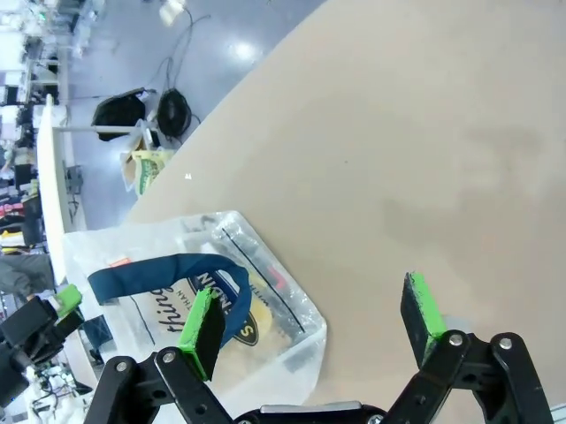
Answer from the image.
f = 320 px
(1) Quick one: depth of the bag near (264, 282)?
Solution: 0.449 m
(2) Give me the range from the camera to point (360, 360).
Solution: 0.404 m
(3) Camera distance of point (113, 111)?
Solution: 2.087 m
(4) So how far is the bag near (264, 282) from point (460, 147)?
Solution: 0.307 m
(5) How far away from the viewer does point (184, 374) sit?
Solution: 0.089 m
(6) What's the spatial distance between point (386, 53) and point (360, 360)?
Solution: 0.407 m
